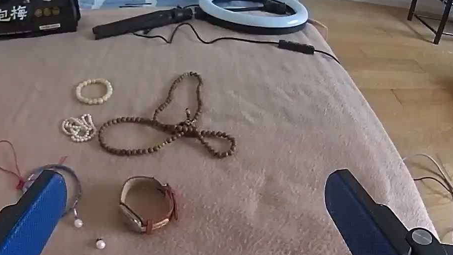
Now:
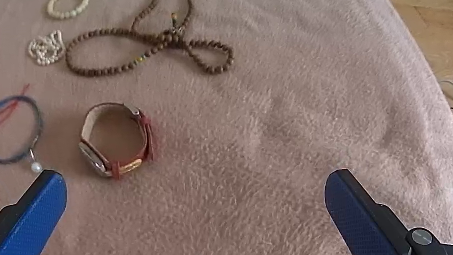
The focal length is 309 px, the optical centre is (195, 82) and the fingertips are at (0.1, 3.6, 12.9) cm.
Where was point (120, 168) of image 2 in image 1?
[153, 224]
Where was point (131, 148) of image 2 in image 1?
[159, 211]
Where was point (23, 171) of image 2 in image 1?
[67, 225]
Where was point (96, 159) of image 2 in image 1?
[134, 217]
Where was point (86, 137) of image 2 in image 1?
[123, 201]
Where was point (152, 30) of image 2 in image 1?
[170, 121]
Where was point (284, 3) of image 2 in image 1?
[274, 101]
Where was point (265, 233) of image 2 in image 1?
out of view
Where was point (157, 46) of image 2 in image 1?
[176, 135]
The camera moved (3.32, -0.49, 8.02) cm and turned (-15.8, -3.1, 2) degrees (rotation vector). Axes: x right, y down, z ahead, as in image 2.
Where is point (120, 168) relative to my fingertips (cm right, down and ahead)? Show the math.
Match in image 1: (153, 224)
Lens distortion: noticeable, but triangulation still works here
Without the rotation = (153, 224) rotated by (15.8, 3.1, -2) degrees = (176, 131)
Disparity in x = 176 − 120 = 56 px
Pixels from centre = 176 − 195 = -19 px
Depth = (focal length × move right − pixels from centre × move ahead) ÷ disparity = (309 × 3.32 − (-19) × 8.02) ÷ 56 = (1025.88 − (-152.38)) ÷ 56 = 1178.26 ÷ 56 = 21.0 cm
Right of the camera ≈ -5.4 cm
Down from the camera ≈ 6.2 cm
From the fingertips = (right, down, depth) − fingertips = (-5.4, 6.2, 21.0) − (0.1, 3.6, 12.9) = (-5.5, 2.6, 8.1) cm
Between the fingers? no
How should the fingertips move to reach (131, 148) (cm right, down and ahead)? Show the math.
Match in image 1: (159, 211)
Lens distortion: noticeable, but triangulation still works here
Without the rotation = (159, 211) rotated by (15.8, 3.1, -2) degrees = (181, 120)
Disparity in x = 181 − 131 = 50 px
Pixels from centre = 181 − 195 = -14 px
Depth = (focal length × move right − pixels from centre × move ahead) ÷ disparity = (309 × 3.32 − (-14) × 8.02) ÷ 50 = (1025.88 − (-112.28)) ÷ 50 = 1138.16 ÷ 50 = 22.8 cm
Right of the camera ≈ -4.9 cm
Down from the camera ≈ 5.1 cm
From the fingertips = (right, down, depth) − fingertips = (-4.9, 5.1, 22.8) − (0.1, 3.6, 12.9) = (-5.0, 1.5, 9.9) cm
Between the fingers? no
